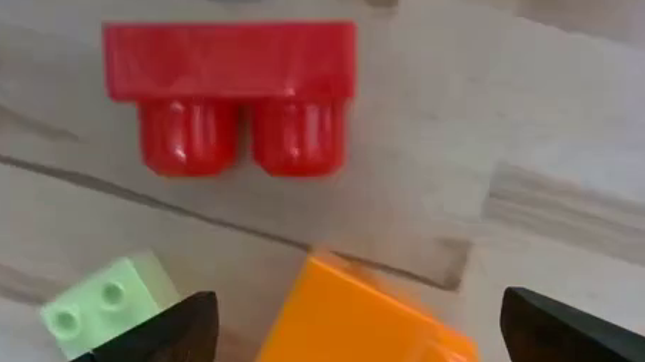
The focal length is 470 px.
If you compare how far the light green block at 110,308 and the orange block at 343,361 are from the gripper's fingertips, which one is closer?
the orange block
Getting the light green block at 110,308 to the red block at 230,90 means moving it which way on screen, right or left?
right
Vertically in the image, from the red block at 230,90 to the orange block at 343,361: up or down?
down
